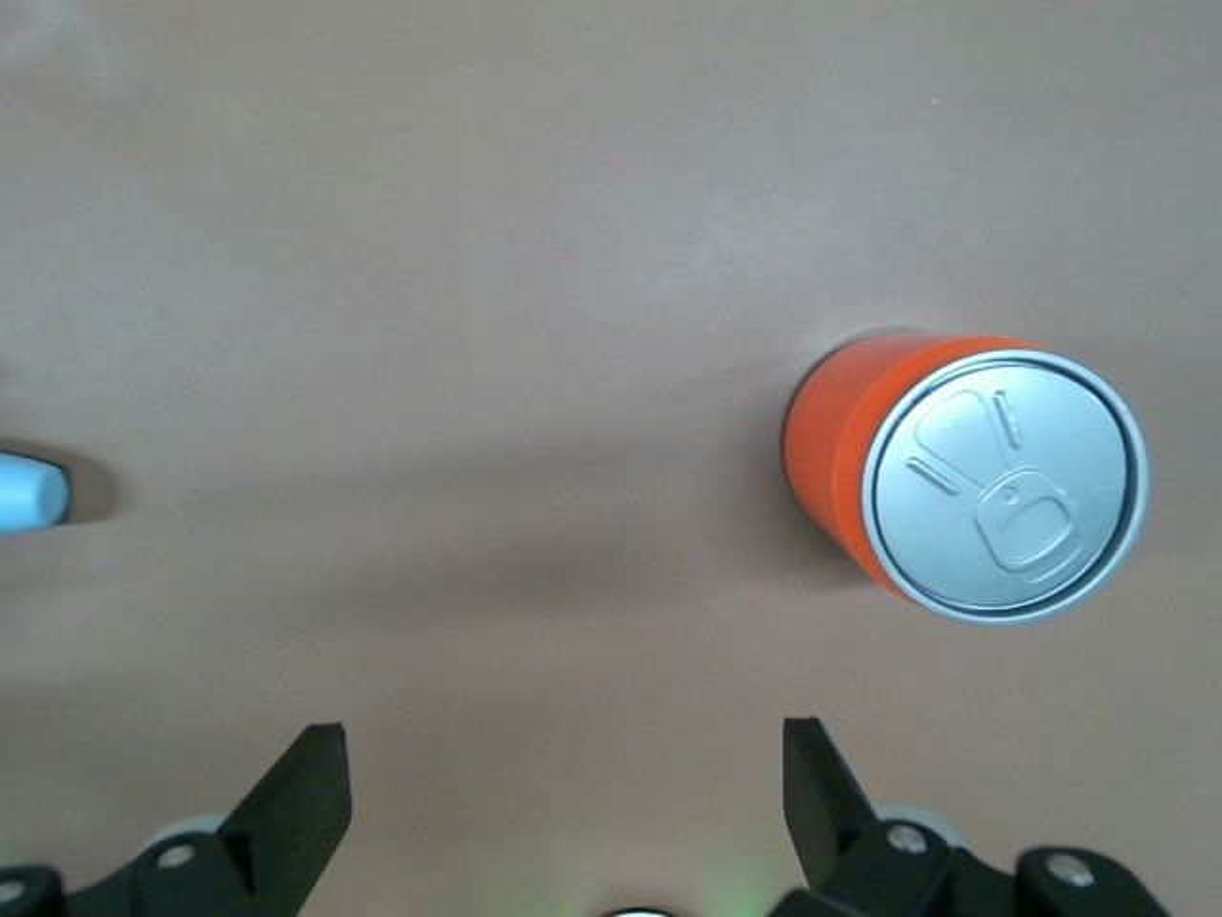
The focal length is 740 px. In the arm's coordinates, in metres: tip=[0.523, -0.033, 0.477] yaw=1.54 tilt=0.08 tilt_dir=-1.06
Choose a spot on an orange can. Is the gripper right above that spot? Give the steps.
Orange can: at (974, 467)
Spot straight below the gripper: (636, 443)
Offset right in the image ~ 0.204 m
Offset up in the image ~ 0.011 m (measured parallel to the ground, though from here the point appears below the landing spot)
Image right, in the arm's axes = (cos(yaw), sin(yaw)) = (cos(1.54), sin(1.54)) = (0.031, 1.000)
Image up, in the arm's axes = (-sin(yaw), cos(yaw)) = (-1.000, 0.031)
Move = offset right * image right + offset up * image up = 0.204 * (0.031, 1.000) + 0.011 * (-1.000, 0.031) = (-0.005, 0.204) m
Goal = tip + move = (0.523, -0.033) + (-0.005, 0.204) = (0.518, 0.171) m
Length of the move = sqrt((-0.005)**2 + 0.204**2) = 0.204 m
Lined up (within 0.02 m)? 0.204 >= 0.02, so no
